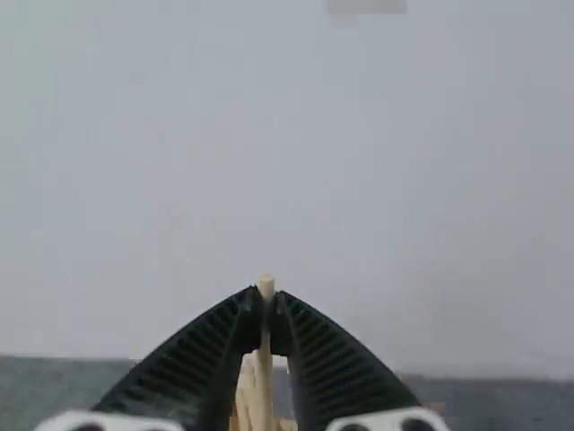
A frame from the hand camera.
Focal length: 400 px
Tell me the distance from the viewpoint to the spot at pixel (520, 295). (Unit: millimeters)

350 millimeters

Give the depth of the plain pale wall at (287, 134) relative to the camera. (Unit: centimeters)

33.0 centimeters

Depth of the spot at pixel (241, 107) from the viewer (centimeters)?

32.6 centimeters

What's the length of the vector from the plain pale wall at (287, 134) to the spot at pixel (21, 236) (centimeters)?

30.0 centimeters

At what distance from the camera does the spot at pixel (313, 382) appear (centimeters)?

8.7 centimeters

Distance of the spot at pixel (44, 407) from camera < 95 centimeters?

yes

